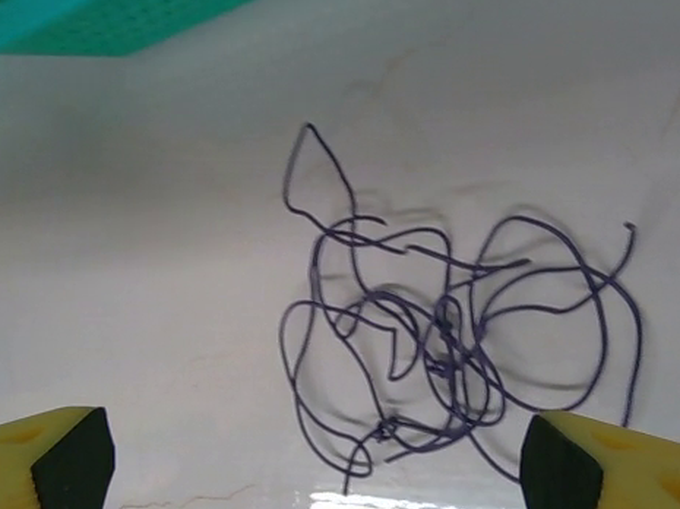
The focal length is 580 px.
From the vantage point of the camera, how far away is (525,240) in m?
0.21

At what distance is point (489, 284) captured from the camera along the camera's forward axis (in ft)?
0.71

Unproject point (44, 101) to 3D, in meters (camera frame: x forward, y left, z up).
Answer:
(0.344, 0.185, 0.095)

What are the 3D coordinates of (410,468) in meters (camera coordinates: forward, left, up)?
(0.231, -0.027, -0.084)

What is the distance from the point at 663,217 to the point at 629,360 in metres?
0.05

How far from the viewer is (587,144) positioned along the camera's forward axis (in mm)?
200

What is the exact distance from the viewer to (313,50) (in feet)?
0.83

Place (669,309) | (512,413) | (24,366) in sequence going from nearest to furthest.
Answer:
(669,309) < (512,413) < (24,366)

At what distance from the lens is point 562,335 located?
0.671 feet

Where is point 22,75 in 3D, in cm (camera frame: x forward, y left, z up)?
(35.5, 20.6, 11.6)

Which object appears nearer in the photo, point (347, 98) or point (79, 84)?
point (347, 98)

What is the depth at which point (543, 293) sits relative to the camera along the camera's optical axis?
20.7 centimetres

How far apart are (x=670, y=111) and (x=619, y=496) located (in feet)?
0.52

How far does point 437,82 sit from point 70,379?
10.34 inches

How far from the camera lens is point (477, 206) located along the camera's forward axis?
0.717 ft

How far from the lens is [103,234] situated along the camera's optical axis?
1.041 feet

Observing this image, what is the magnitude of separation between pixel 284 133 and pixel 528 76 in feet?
0.35

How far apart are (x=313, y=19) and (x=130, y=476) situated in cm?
25.1

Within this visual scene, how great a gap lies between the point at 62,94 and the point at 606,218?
0.31 metres

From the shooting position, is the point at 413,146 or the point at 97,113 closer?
the point at 413,146

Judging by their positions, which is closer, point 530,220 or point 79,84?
point 530,220

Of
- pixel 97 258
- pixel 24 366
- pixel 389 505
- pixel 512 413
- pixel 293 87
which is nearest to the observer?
pixel 512 413

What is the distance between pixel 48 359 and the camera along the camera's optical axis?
33.9 centimetres
